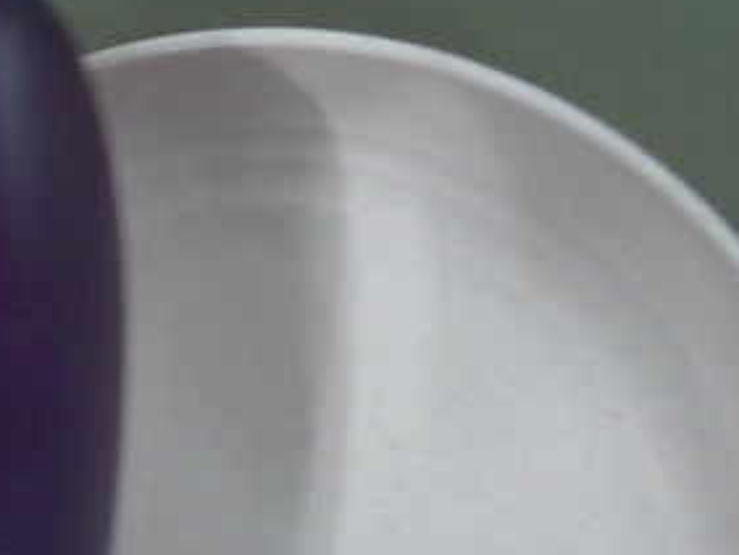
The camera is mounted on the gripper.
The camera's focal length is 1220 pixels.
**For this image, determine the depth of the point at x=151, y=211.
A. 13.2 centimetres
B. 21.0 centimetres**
B

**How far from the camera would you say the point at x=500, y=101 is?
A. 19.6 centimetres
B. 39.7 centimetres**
A

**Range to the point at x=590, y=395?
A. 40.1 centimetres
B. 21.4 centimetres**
B

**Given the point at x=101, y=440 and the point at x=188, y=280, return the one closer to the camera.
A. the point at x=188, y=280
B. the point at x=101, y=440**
B

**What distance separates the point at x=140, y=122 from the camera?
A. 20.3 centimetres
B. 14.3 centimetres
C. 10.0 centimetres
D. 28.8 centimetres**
A

